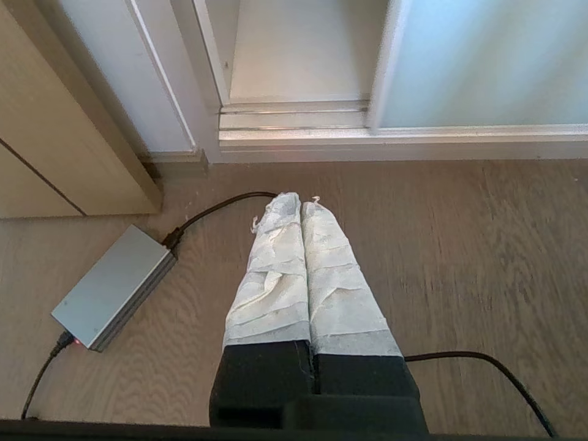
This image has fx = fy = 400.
Question: At what distance from the camera does pixel 459,297 appear? Answer in a sentence.
Answer: I'd estimate 725mm.

Question: Please verify whether the lens is less than 1000mm from pixel 464,246. Reply YES or NO.
Answer: YES

Question: what is distance of pixel 467,65 to the camera
Answer in a sentence.
Answer: It's about 646mm away.

Question: How much deeper does pixel 147,233 sit in the image than pixel 488,52? Answer in a sentence.
Answer: I'd say 147mm.

